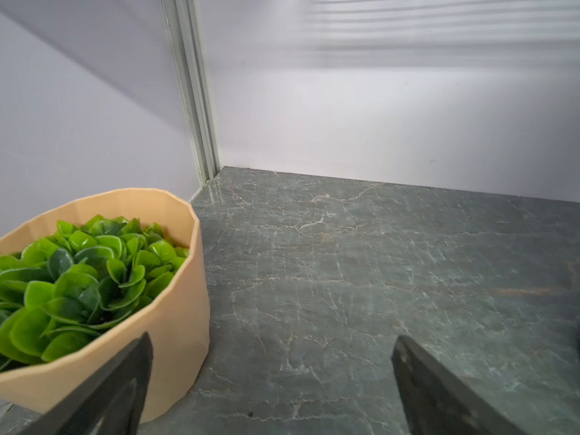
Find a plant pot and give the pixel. (178,320)
